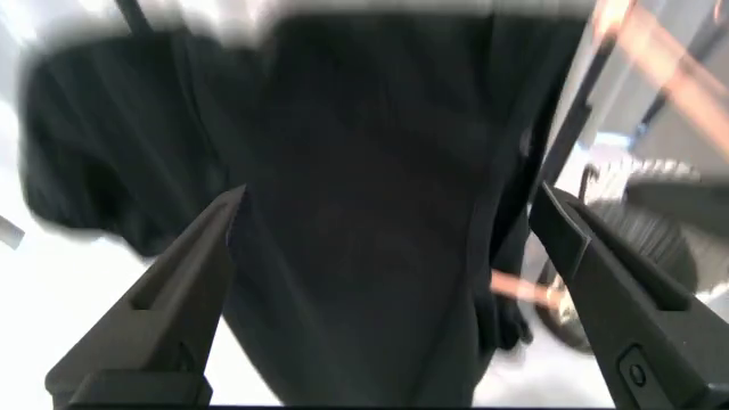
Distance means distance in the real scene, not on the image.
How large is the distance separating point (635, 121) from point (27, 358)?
96.38 inches

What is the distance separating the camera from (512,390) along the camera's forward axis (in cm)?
105.5

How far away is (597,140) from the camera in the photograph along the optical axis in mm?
1674

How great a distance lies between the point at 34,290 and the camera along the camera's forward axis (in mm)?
1290

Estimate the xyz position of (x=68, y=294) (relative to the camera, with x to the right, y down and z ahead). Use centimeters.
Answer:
(-102.7, 30.7, 128.0)

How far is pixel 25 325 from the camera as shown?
121.7 centimetres

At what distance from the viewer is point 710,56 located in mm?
1320

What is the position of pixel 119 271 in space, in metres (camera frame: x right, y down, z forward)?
(-0.883, 0.236, 1.332)

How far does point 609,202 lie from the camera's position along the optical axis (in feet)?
3.63

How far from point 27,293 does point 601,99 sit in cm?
226.3

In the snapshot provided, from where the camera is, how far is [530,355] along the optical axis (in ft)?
3.63

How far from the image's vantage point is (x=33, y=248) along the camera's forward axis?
1394 millimetres

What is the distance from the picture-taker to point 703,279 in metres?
0.85

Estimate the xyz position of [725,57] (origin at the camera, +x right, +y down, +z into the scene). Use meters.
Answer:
(1.266, -0.522, 1.280)

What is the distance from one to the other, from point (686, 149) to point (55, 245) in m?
2.48

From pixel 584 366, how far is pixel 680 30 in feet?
3.97
